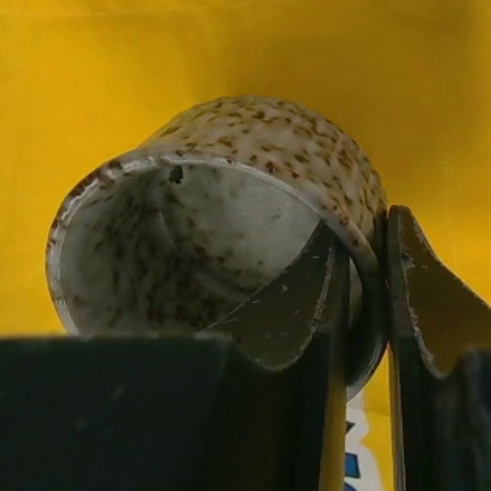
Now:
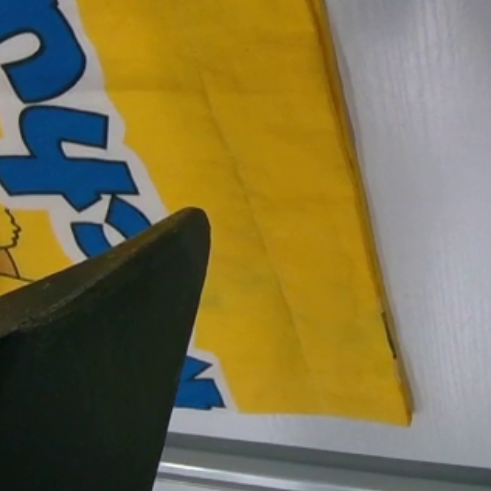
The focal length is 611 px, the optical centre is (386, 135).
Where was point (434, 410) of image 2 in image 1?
out of view
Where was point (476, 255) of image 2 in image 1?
out of view
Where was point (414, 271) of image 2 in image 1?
out of view
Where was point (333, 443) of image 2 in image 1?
out of view
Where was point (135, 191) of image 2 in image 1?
[357, 474]
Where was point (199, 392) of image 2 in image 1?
out of view
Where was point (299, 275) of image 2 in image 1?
out of view
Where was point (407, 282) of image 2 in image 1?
out of view
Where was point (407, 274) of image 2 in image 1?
out of view
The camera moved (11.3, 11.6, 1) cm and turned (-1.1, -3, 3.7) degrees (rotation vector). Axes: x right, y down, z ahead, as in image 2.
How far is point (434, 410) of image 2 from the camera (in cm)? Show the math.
Same point in image 1: out of view, so can't triangulate
Depth ≈ 28.4 cm
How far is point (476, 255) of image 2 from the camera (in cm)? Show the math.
Same point in image 1: out of view, so can't triangulate
Depth ≈ 23.3 cm
